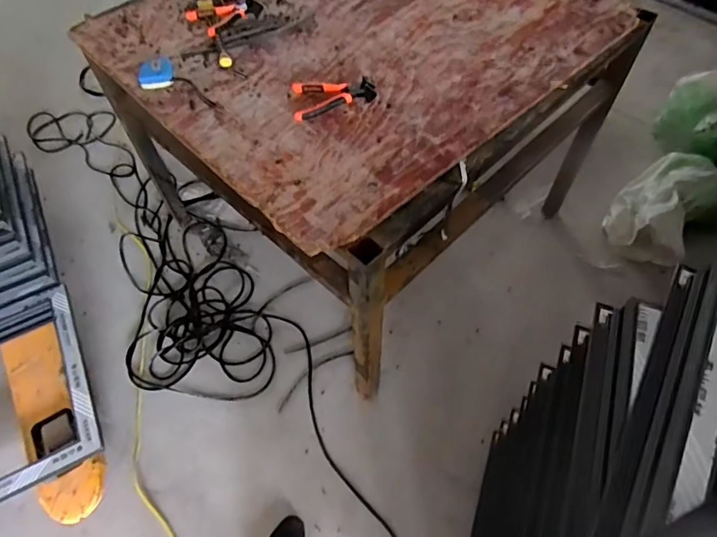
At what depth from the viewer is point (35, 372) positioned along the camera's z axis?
4.477 feet

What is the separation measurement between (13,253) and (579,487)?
144.9cm

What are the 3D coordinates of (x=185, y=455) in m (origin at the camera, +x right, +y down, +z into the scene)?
(-0.483, 0.523, 1.344)

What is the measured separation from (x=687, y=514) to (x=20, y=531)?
1.399 metres

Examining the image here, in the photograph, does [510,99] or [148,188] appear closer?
[510,99]

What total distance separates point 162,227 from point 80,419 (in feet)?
2.419

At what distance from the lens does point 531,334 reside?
1.469 m

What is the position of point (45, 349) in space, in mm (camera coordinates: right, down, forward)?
(-938, 245, 1442)

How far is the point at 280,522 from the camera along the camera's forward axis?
1215mm

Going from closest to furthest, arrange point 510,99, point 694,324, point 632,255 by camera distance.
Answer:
point 694,324 → point 510,99 → point 632,255

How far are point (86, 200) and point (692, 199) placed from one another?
211.2 cm

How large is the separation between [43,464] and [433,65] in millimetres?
1302

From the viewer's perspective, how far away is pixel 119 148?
1929mm

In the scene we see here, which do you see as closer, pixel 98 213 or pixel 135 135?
pixel 135 135

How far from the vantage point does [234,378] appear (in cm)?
144.5

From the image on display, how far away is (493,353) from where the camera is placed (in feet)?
4.802

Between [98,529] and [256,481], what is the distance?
1.325 ft

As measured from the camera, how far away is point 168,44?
1.089 m

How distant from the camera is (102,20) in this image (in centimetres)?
114.5

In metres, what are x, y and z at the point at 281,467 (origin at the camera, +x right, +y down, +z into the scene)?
(-0.208, 0.535, 1.293)

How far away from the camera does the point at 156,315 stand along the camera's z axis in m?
1.549

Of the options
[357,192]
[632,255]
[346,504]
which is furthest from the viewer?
[632,255]

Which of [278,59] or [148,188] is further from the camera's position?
[148,188]
